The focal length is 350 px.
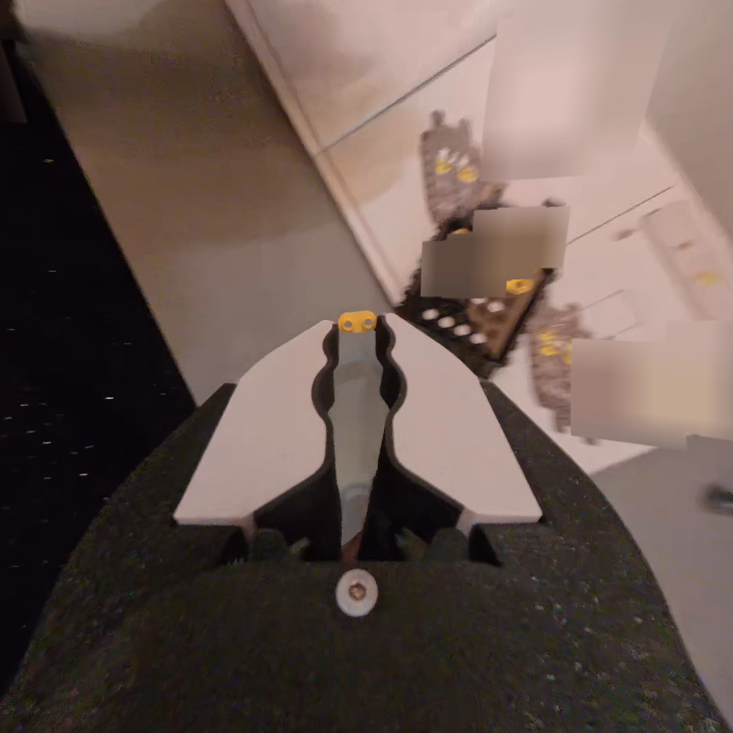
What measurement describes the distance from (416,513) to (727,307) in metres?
0.164

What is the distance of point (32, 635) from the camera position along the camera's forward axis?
0.581ft

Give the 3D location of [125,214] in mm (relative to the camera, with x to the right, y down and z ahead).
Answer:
(-138, -88, 196)

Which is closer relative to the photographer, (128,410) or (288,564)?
(288,564)

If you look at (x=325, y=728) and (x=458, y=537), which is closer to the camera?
(x=325, y=728)

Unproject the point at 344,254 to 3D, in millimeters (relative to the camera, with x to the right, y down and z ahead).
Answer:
(-11, -57, 174)

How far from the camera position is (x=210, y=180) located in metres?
0.184

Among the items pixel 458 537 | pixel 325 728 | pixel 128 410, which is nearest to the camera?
pixel 325 728

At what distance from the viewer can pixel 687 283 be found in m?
0.146

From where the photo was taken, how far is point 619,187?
0.484 ft

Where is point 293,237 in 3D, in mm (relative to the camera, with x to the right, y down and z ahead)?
(-38, -68, 178)

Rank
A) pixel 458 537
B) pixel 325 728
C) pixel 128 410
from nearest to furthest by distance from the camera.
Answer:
pixel 325 728 < pixel 458 537 < pixel 128 410

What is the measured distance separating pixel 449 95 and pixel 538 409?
149 mm

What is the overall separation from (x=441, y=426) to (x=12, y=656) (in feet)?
0.784

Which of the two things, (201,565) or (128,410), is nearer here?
(201,565)

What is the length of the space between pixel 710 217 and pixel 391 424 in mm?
165

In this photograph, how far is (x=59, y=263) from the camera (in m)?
0.201

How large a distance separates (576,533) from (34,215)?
29.4 cm

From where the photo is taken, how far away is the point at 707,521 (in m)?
0.153

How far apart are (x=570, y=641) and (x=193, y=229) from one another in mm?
217

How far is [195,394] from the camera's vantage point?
197 mm

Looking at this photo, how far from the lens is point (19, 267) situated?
0.194 meters

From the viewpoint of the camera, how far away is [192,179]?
186 millimetres
